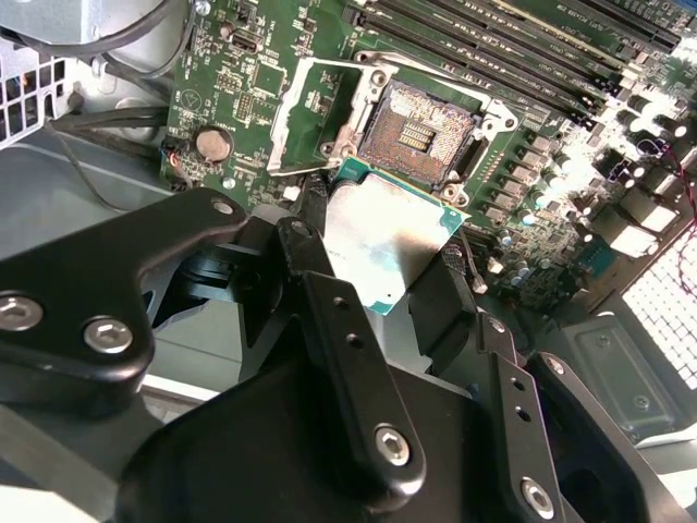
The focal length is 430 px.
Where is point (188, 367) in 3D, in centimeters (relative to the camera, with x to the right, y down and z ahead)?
(-9.5, 6.5, 25.9)

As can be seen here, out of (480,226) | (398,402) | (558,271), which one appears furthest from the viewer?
(558,271)

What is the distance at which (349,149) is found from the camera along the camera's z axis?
0.260 meters

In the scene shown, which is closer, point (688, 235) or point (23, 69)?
point (23, 69)

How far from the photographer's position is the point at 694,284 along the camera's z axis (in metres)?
0.239

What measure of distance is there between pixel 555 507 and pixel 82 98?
12.36 inches

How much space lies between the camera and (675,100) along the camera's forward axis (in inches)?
9.52

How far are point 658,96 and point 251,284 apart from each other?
25.8 centimetres

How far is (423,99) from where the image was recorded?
0.245m

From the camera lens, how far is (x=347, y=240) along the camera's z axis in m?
0.149

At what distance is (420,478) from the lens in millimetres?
62

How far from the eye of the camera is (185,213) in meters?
0.099

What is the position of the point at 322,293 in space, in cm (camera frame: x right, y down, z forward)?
(-0.5, 0.7, 9.1)

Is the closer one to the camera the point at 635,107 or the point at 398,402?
the point at 398,402

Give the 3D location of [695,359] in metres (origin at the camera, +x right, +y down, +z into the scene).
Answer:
(0.183, 0.052, 0.224)

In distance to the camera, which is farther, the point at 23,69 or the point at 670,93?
the point at 670,93

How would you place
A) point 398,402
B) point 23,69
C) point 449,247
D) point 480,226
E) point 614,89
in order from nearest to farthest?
point 398,402 < point 449,247 < point 23,69 < point 614,89 < point 480,226

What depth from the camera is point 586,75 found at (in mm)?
235

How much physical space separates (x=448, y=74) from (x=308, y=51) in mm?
78

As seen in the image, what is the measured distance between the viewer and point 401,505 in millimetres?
61

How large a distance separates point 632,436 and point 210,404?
23.5cm

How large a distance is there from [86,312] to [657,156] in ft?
0.991

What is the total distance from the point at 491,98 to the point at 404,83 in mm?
51
